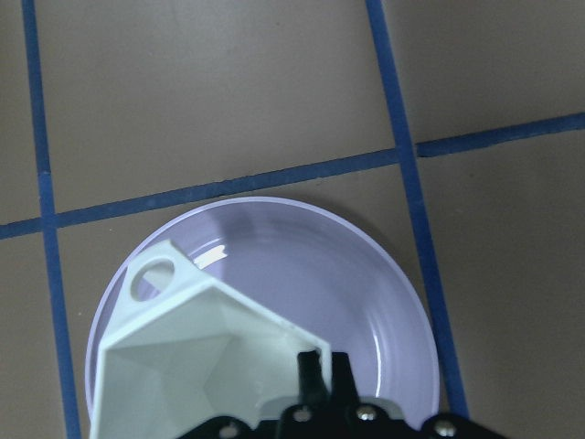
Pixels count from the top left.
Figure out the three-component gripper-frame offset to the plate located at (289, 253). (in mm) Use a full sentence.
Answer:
For the jaws to reach the plate located at (289, 253), they need to travel 16 millimetres to the left, 27 millimetres up and 102 millimetres forward.
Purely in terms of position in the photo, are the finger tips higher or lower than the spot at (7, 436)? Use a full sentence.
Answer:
The finger tips are higher in the photo.
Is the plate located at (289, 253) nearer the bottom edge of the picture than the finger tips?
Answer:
No.
